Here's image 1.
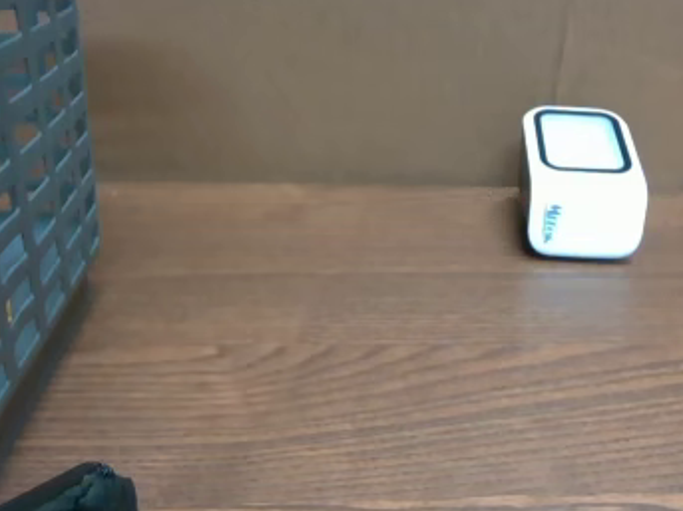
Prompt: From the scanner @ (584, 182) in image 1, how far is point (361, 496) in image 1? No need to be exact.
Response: 292 mm.

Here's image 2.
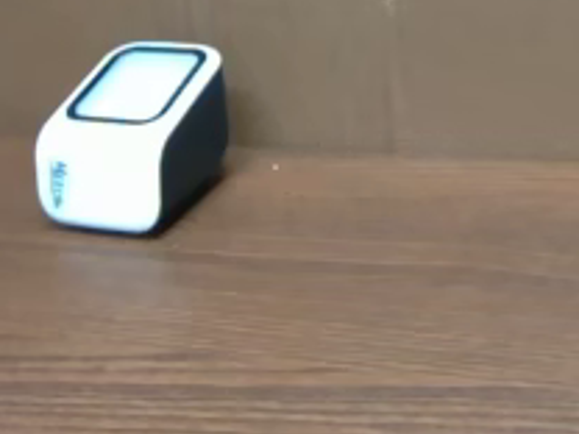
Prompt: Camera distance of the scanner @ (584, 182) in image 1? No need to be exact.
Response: 467 mm.

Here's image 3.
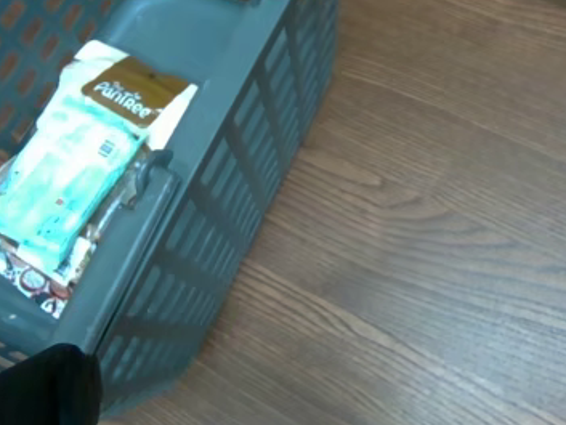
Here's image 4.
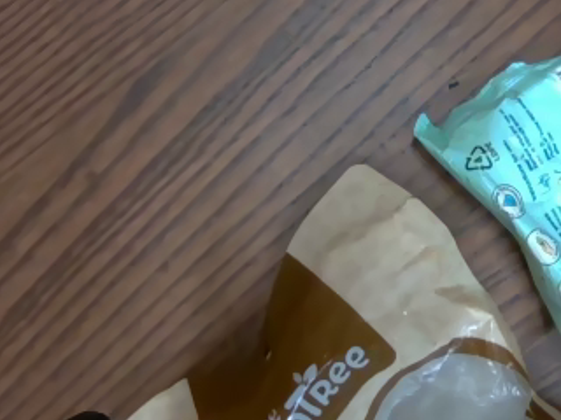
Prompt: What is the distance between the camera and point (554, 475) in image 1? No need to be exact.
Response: 305 mm.

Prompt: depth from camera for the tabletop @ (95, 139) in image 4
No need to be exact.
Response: 242 mm.

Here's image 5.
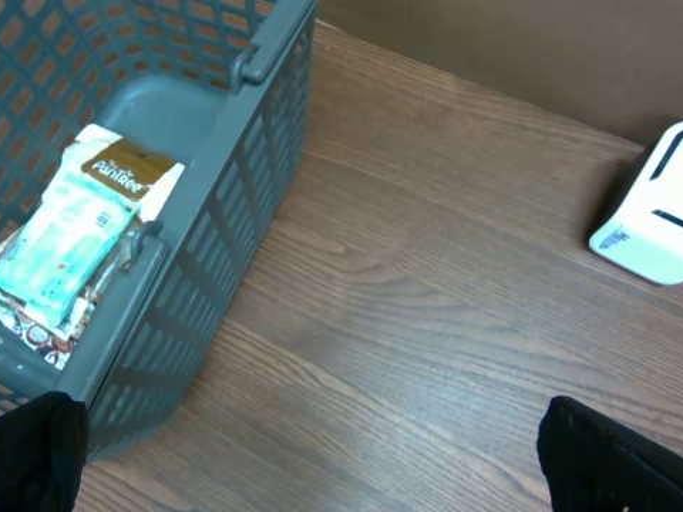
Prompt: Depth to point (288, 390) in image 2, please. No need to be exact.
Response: 421 mm.

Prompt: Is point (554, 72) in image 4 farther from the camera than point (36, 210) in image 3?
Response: No.

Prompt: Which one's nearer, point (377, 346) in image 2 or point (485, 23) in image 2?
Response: Point (377, 346) in image 2.

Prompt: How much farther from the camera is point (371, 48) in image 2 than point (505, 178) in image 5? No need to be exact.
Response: 113 mm.

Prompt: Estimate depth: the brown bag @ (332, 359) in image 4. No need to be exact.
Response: 186 mm.

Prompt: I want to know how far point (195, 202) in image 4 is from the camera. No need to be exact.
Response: 235 mm.

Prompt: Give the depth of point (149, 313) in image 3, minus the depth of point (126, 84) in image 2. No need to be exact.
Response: -329 mm.

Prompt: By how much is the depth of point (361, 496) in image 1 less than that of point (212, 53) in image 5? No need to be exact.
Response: 143 mm.

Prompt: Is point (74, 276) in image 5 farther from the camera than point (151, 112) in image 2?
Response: No.

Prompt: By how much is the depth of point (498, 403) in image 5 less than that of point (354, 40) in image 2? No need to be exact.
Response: 191 mm.

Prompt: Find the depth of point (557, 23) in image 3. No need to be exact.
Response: 496 mm.

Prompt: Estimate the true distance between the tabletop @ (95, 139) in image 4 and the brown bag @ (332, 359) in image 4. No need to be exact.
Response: 129 mm.

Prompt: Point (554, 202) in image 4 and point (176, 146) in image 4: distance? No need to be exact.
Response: 145 mm.

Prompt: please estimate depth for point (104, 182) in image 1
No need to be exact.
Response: 644 mm.

